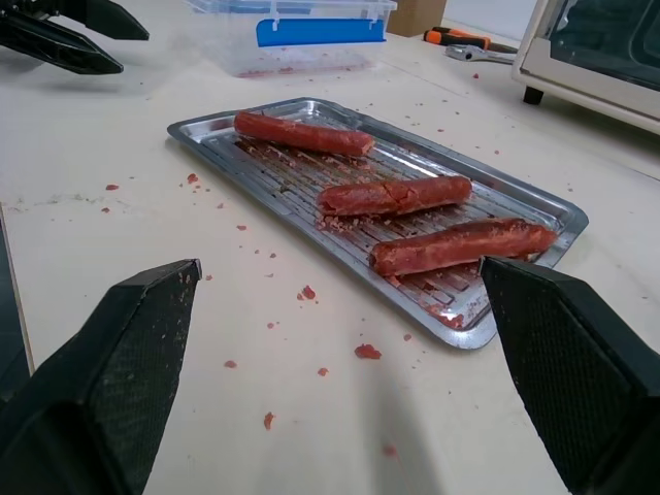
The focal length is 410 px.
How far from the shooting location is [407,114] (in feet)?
1.32

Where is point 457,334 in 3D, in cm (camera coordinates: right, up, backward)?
(5.4, -3.6, -16.4)

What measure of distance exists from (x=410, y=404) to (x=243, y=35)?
357mm

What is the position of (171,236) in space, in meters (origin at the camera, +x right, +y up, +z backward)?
(-0.076, 0.005, -0.205)

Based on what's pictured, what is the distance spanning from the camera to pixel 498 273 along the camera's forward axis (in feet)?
0.31

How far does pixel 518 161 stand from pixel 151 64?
0.37 meters

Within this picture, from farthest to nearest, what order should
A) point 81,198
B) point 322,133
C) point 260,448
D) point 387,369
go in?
point 322,133 > point 81,198 > point 387,369 > point 260,448

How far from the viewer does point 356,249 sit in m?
0.20

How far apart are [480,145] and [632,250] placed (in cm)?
14.8

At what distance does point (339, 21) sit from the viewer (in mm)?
423

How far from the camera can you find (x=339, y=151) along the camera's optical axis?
278mm

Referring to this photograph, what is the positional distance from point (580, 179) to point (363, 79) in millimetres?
263

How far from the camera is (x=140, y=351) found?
6.9cm

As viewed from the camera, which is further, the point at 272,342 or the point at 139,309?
the point at 272,342

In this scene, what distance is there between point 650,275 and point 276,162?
0.756 feet

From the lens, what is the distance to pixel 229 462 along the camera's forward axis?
12.3 centimetres

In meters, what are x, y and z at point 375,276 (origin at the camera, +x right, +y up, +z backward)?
(0.024, -0.014, -0.185)

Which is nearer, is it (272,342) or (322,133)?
(272,342)

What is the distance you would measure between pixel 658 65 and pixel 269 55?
34.5cm

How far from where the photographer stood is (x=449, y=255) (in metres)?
0.19

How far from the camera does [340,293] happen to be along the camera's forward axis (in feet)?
0.62

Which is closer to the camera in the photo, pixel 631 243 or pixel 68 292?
pixel 68 292

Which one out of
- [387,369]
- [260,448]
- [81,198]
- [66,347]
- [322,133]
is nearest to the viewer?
[66,347]
